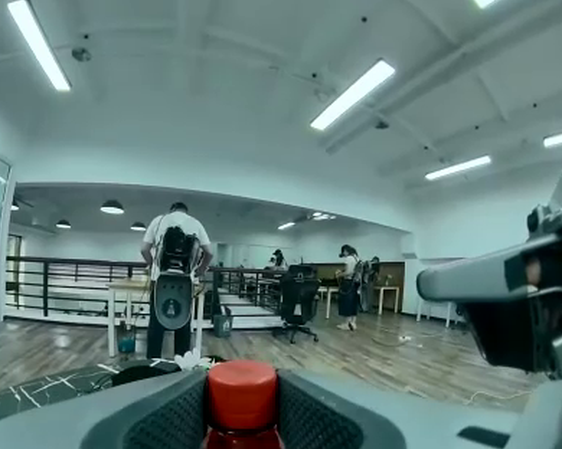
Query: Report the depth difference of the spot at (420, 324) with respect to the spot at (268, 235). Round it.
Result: About -1.5 metres
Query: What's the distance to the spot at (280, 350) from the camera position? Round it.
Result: About 2.3 metres
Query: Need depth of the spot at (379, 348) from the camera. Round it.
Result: About 2.6 metres
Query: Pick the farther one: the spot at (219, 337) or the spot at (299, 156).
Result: The spot at (299, 156)
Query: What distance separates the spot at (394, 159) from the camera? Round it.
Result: About 4.5 metres
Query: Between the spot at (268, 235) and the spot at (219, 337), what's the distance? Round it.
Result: About 3.2 metres
